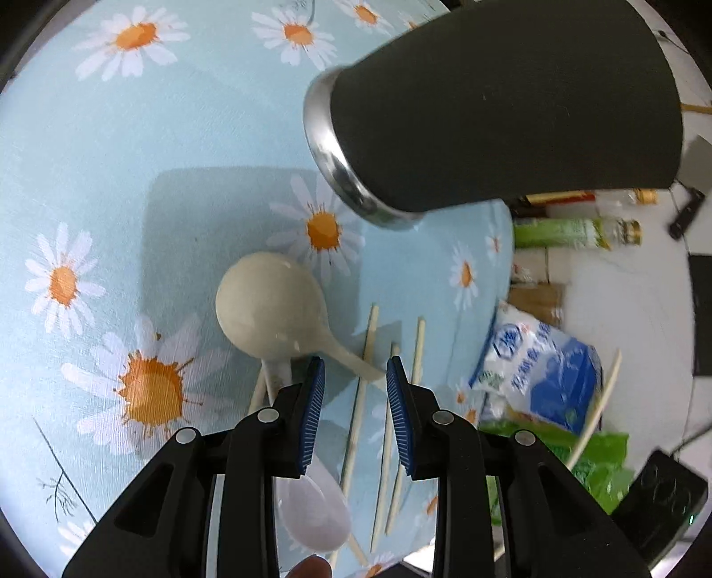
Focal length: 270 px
camera range to the spoon near 271,306 - 3.8 in
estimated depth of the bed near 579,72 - Not in this picture
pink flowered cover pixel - No pink flowered cover in this image
